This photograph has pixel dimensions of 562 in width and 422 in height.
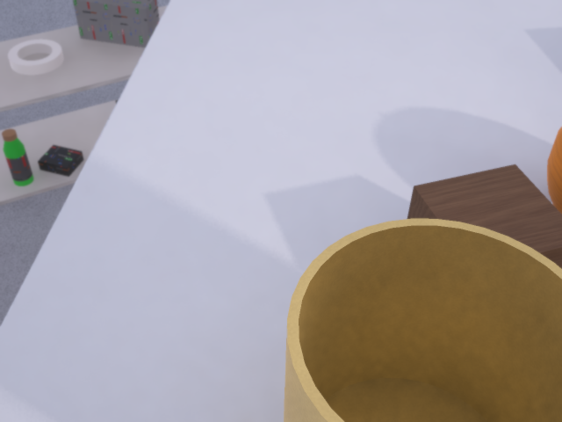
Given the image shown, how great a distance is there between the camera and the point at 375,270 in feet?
0.698

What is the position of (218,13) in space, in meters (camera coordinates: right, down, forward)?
(-0.046, -0.143, 0.486)

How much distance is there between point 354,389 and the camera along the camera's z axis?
0.254 meters

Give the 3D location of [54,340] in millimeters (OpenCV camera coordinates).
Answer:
(-92, 53, 273)

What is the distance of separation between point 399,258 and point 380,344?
0.045m

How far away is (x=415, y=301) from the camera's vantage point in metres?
0.227

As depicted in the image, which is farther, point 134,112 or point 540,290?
point 134,112

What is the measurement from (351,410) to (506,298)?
0.245 feet

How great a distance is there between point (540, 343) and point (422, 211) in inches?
3.17

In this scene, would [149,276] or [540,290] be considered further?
[149,276]

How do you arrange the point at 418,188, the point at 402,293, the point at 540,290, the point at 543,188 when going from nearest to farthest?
the point at 540,290 < the point at 402,293 < the point at 418,188 < the point at 543,188

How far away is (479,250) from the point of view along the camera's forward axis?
20.5 centimetres

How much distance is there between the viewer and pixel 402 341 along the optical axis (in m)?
0.242

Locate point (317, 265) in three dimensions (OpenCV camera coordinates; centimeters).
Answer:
(1.0, 1.6, 19.0)

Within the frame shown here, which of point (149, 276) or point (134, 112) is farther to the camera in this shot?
point (134, 112)

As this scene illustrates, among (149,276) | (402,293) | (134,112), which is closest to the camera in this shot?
(402,293)

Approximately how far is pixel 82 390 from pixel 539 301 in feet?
0.554

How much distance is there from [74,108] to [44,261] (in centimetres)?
159.4

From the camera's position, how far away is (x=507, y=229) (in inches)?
10.09

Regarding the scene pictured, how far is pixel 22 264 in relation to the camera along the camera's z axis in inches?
54.69

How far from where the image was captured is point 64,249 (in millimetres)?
311

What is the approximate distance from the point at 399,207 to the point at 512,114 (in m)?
0.114

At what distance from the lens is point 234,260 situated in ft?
1.009
